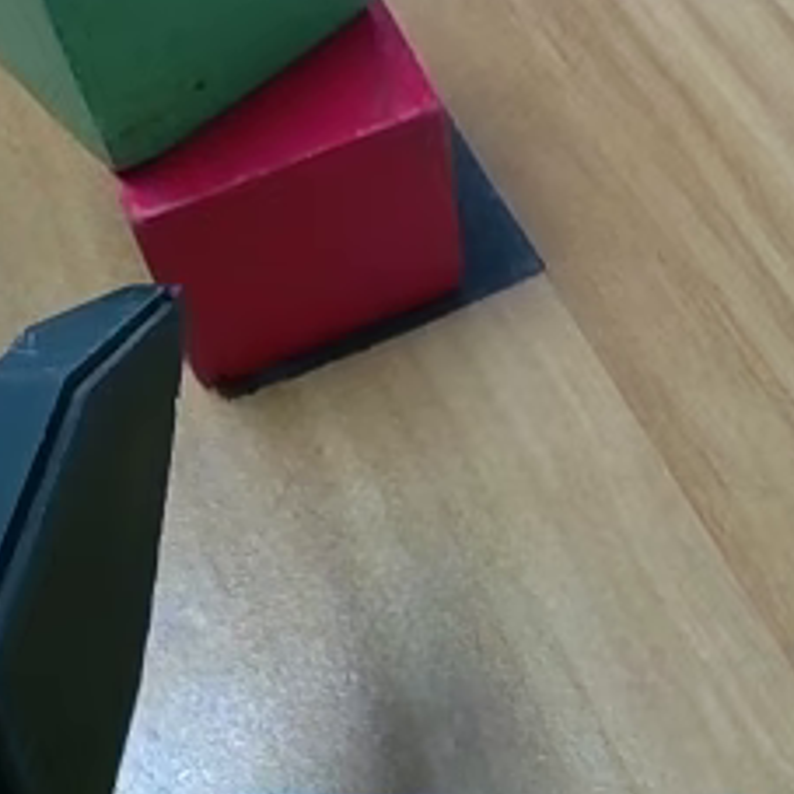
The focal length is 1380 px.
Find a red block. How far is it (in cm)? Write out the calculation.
Location: (299, 222)
Opposite edges: (149, 258), (450, 126)
Size in the image = √((450 − 149)² + (258 − 126)²) = 329 px
Actual size ≈ 3.9 cm
Distance from the camera = focal length × actual size / size in the image = 1380 × 3.9 / 329 = 16.4 cm
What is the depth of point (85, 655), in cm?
9.5
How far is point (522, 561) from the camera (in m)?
0.17
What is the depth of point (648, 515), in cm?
17.3
